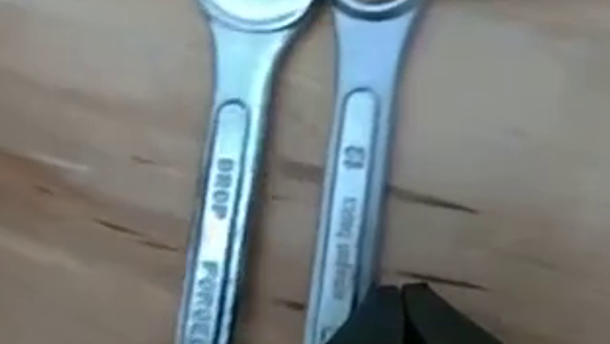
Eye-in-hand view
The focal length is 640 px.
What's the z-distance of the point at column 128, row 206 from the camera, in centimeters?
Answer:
11.0 cm
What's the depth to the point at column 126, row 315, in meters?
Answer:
0.108 m
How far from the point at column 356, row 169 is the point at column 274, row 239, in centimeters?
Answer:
1.8 cm
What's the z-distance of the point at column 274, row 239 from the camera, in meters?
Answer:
0.102 m
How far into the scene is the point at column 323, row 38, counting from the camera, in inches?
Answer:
4.1 in
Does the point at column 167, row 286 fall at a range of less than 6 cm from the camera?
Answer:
no
